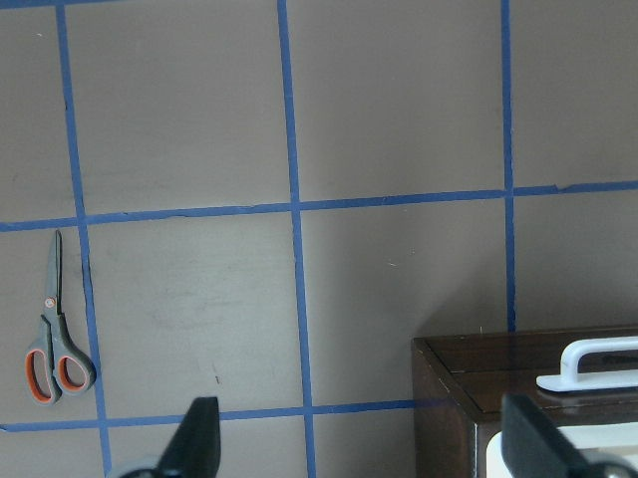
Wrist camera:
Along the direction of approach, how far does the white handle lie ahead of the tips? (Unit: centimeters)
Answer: 19.7 cm
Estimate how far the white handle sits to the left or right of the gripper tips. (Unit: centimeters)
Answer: 18.5 cm to the right
